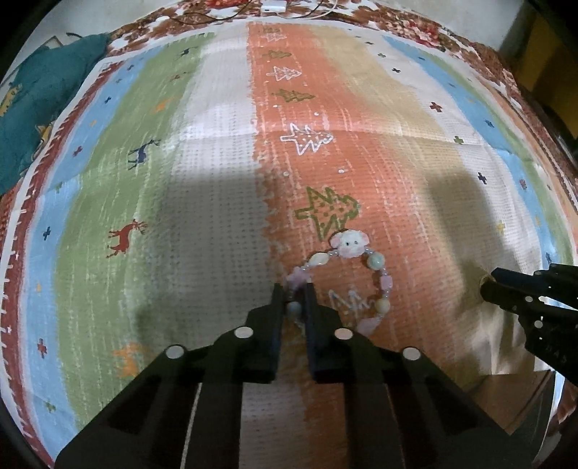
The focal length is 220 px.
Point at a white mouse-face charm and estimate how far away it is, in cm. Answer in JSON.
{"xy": [350, 243], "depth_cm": 13.3}
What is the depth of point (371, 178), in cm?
15.4
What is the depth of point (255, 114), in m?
0.172
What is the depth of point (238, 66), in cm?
21.5
